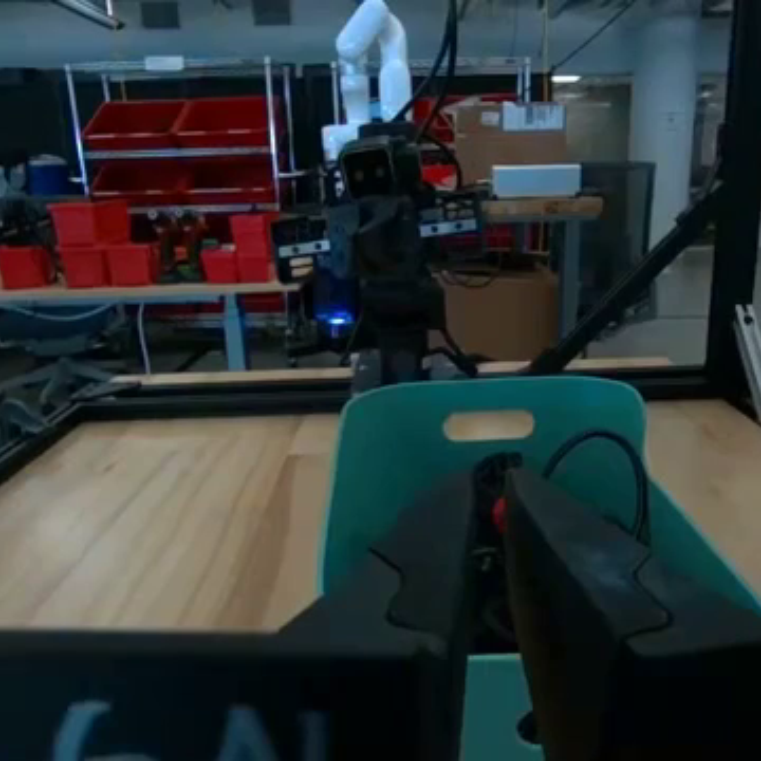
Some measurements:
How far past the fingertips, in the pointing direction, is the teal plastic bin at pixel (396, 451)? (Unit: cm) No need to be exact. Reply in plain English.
Around 32 cm forward.

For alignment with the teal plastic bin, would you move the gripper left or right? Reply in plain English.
That's left.

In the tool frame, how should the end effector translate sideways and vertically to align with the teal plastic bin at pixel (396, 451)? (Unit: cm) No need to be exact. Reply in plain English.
Shift 4 cm left and 14 cm down.

